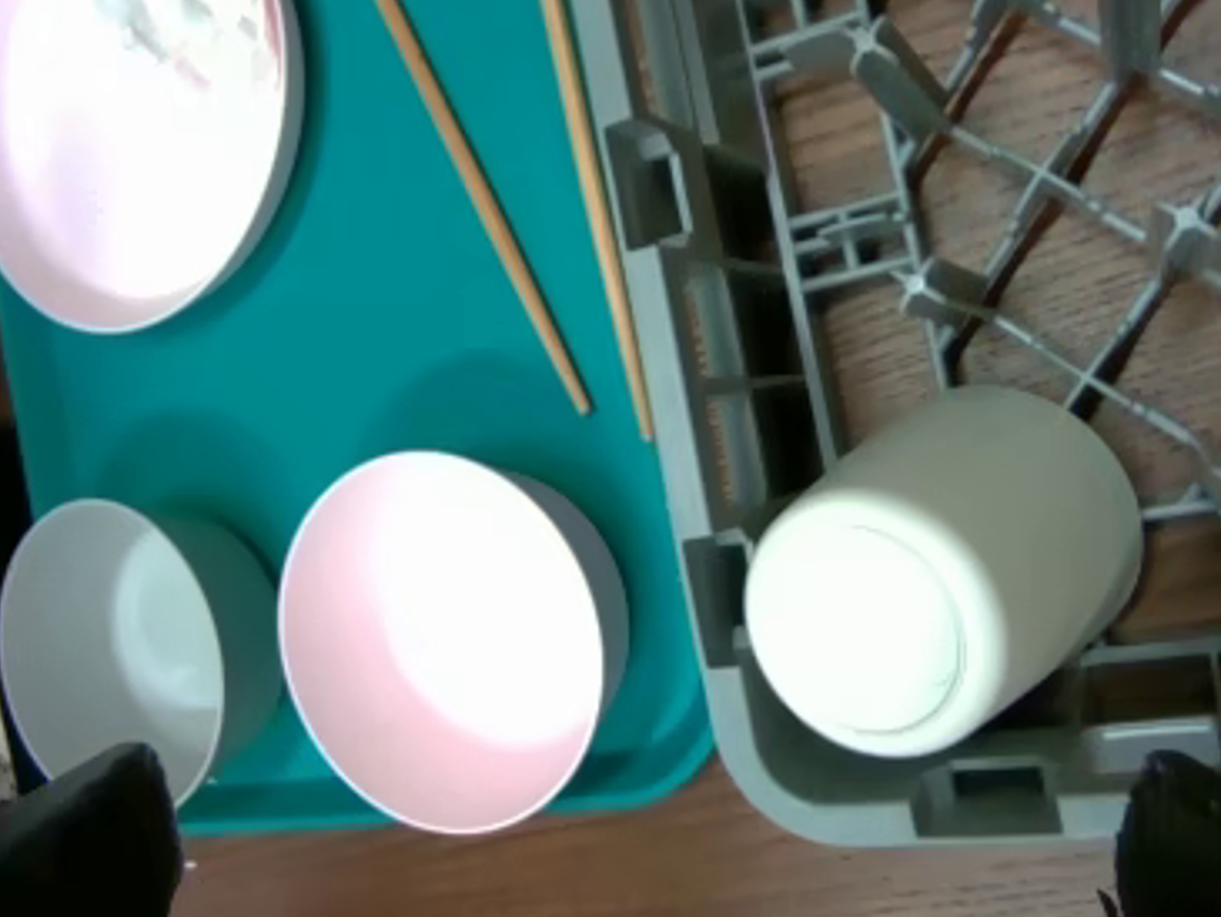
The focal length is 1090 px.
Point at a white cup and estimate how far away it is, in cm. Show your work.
Pixel: (945, 567)
Edges: (854, 454), (1029, 687)
Span in the image = sqrt((1029 - 854)**2 + (687 - 454)**2) = 291 px
Real span ~ 5.7 cm
Distance from the camera = focal length * real span / span in the image = 1090 * 5.7 / 291 = 21.4 cm
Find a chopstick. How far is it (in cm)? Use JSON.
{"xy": [513, 259], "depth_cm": 36.7}
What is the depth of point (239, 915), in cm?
44.7
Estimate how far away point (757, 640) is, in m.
0.22
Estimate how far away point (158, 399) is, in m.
0.45
